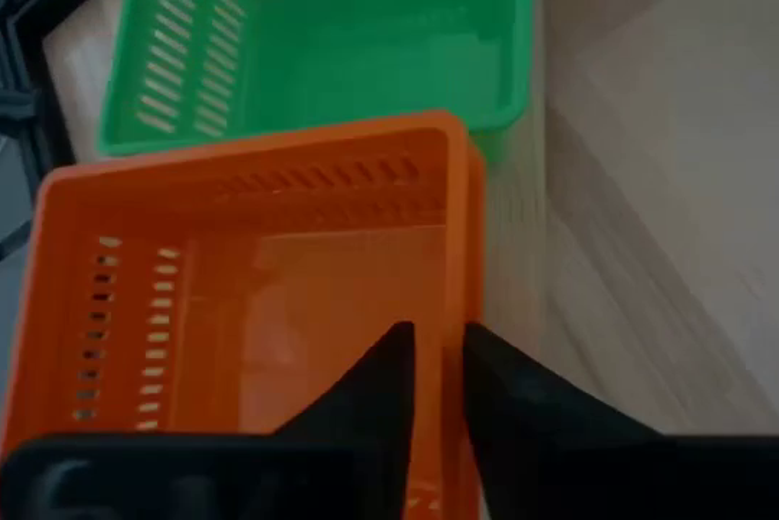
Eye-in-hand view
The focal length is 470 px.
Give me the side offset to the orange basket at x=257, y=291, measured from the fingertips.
My estimate is 2.7 inches to the left.
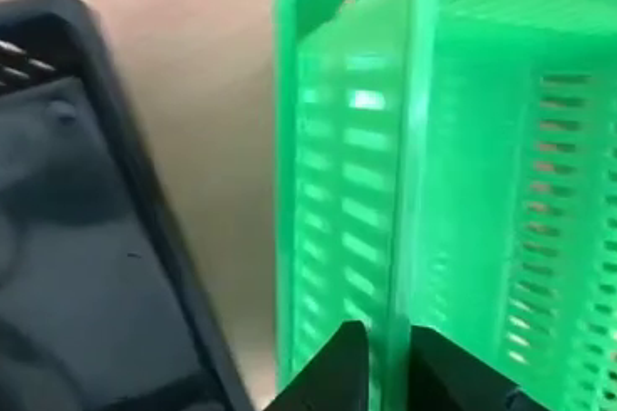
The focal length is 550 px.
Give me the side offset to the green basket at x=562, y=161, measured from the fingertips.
My estimate is 2.7 inches to the right.
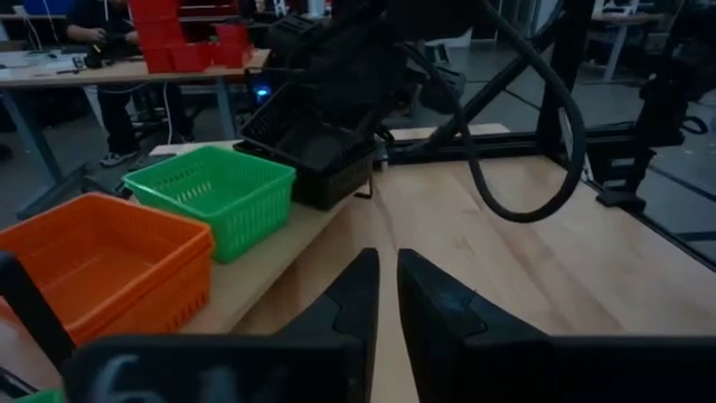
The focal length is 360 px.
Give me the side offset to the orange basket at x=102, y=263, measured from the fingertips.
My estimate is 9.8 inches to the left.
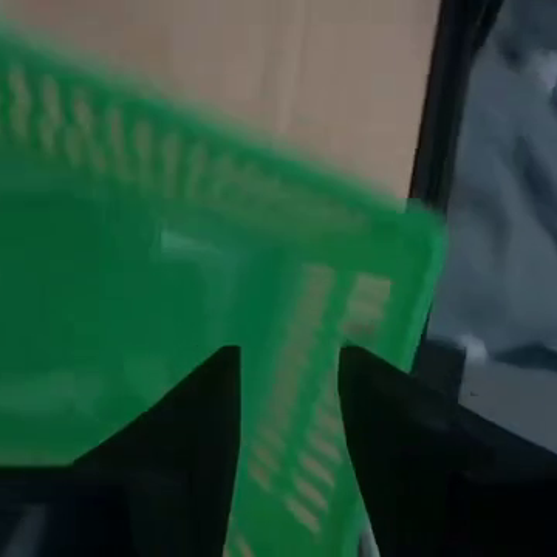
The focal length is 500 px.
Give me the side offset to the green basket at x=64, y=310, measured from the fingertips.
My estimate is 2.8 inches to the left.
